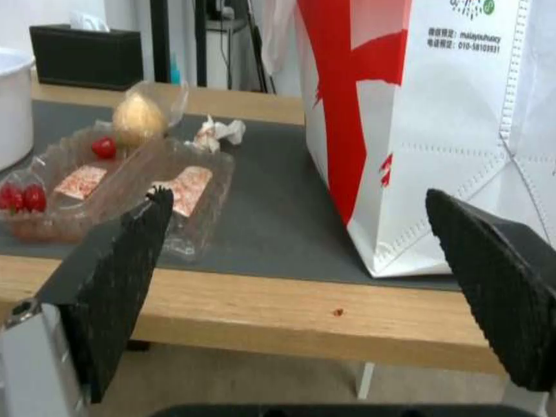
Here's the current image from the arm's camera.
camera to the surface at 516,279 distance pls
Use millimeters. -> 83 mm
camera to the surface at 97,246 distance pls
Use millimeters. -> 87 mm
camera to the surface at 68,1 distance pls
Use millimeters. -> 802 mm
